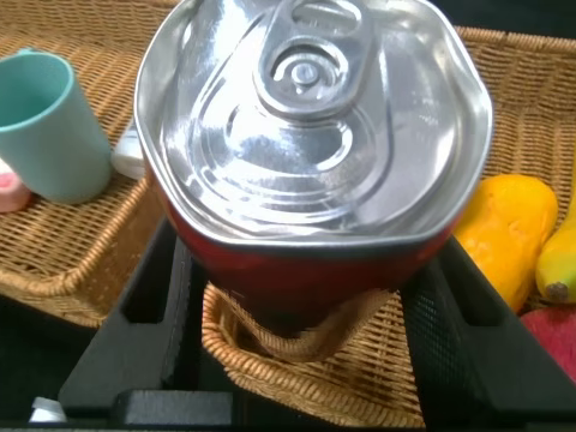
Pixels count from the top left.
Quick one: depth of the surface at <288, 22>? Tell me briefly. Answer: 88 millimeters or so.
Looking at this photo, what's the depth of the surface at <363, 79>? Tell me briefly. Answer: 84 millimeters.
distance from camera to the surface at <208, 191>? Tell me briefly. Answer: Depth: 76 millimeters.
